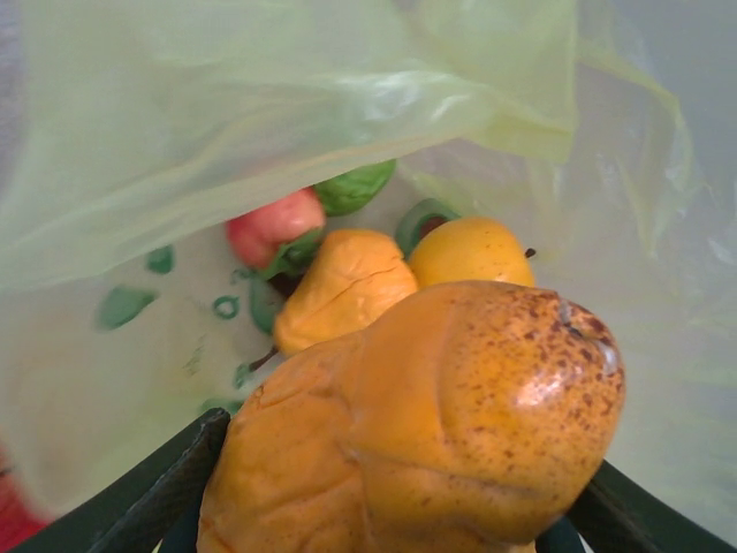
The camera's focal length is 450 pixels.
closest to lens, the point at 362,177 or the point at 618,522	point at 618,522
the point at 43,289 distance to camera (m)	0.237
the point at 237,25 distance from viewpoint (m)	0.332
